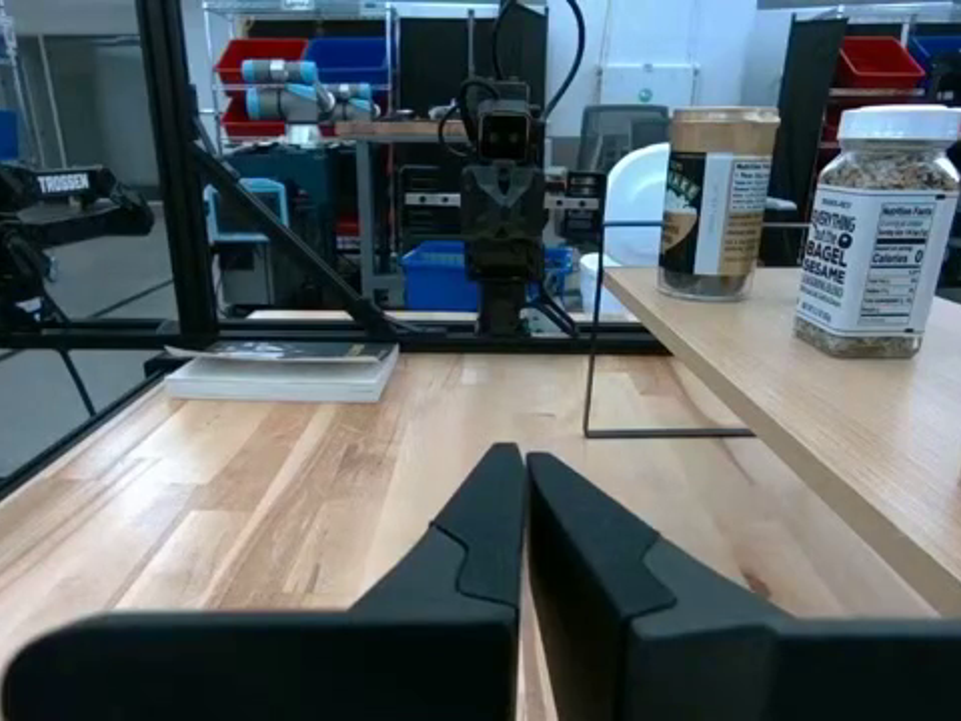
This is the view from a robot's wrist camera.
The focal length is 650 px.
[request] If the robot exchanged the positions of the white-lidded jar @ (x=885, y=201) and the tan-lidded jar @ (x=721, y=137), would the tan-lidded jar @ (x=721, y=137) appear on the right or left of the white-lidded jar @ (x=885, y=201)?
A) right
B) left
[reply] A
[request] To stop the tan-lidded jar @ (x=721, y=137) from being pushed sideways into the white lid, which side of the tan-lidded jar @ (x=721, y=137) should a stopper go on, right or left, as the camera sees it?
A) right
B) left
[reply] A
